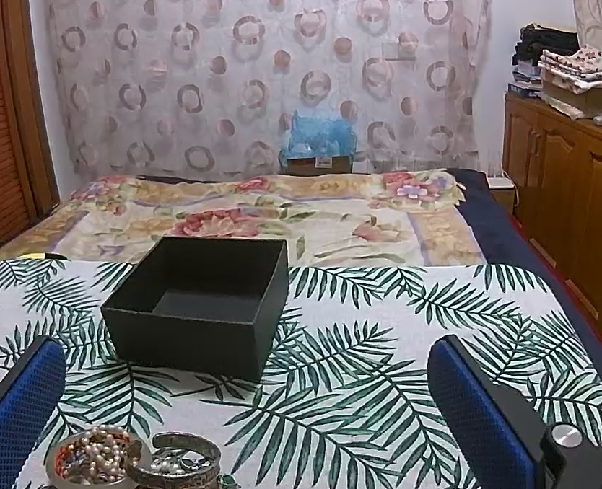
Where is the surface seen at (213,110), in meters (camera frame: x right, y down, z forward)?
(-0.440, -0.682, 2.167)

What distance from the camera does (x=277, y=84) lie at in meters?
2.117

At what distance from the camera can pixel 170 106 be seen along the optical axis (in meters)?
2.154

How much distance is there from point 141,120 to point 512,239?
188.5 centimetres

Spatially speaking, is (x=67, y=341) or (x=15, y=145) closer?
(x=67, y=341)

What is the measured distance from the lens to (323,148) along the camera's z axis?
2.131m

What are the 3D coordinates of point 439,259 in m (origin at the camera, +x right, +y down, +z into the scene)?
(0.341, 0.039, 1.056)

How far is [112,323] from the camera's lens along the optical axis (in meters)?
0.329

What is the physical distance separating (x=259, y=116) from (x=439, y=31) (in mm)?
1015

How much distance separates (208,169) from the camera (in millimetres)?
2301

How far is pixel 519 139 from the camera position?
1.992 m

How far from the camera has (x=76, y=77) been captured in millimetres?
2079

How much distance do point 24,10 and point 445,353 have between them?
262.7cm

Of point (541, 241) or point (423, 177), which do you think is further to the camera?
point (541, 241)

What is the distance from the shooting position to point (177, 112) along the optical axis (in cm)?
216.6

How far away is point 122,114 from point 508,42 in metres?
2.085

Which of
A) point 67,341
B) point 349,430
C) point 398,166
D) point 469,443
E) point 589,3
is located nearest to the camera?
point 469,443

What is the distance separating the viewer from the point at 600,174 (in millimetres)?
1316

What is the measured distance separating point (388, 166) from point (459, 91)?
53.9cm

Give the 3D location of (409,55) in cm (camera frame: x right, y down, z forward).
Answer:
(55.5, -91.6, 200.6)

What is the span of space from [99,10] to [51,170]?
0.971 m

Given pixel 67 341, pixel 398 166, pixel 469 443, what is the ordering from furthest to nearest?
pixel 398 166 > pixel 67 341 > pixel 469 443

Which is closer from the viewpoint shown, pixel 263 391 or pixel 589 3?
pixel 263 391
